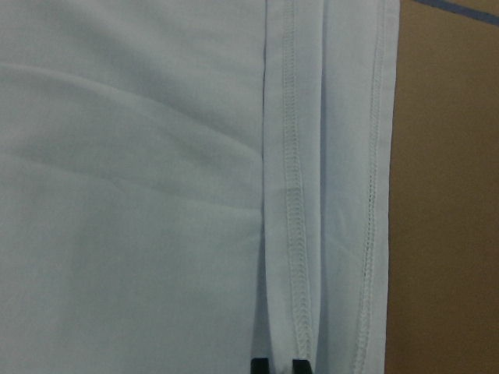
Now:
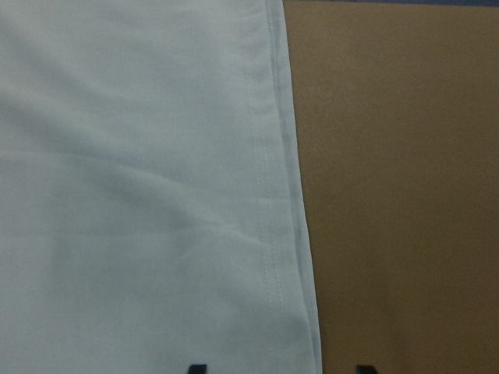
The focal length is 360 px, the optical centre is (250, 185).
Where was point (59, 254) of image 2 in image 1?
[127, 206]
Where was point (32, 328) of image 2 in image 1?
[84, 281]
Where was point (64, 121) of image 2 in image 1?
[155, 62]
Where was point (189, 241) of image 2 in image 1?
[269, 227]
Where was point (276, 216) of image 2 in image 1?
[364, 222]
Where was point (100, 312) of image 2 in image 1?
[162, 281]
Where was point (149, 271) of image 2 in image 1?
[221, 249]
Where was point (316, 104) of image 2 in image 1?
[422, 113]
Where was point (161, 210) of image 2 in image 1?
[244, 186]
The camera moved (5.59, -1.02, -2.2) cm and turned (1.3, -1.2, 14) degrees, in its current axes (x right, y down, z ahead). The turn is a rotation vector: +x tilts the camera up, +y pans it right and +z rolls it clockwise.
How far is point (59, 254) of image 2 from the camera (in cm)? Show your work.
Match in image 1: (127, 206)
Lens distortion: small
Corrected for the turn = (127, 206) rotated by (-1.3, 1.2, -14) degrees = (145, 242)
Parallax in x = 145 - 59 = 86 px
Pixels from centre = 145 - 250 = -105 px
Depth = (focal length * move right - pixels from centre * move ahead) / parallax = (360 * 5.59 - (-105) * (-2.2)) / 86 = (2012.4 - 231) / 86 = 1781.4 / 86 = 20.7 cm
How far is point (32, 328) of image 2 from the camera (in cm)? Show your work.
Match in image 1: (84, 281)
Lens distortion: small
Corrected for the turn = (84, 281) rotated by (-1.3, 1.2, -14) degrees = (121, 325)
Parallax in x = 121 - 32 = 89 px
Pixels from centre = 121 - 250 = -129 px
Depth = (focal length * move right - pixels from centre * move ahead) / parallax = (360 * 5.59 - (-129) * (-2.2)) / 89 = (2012.4 - 283.8) / 89 = 1728.6 / 89 = 19.4 cm
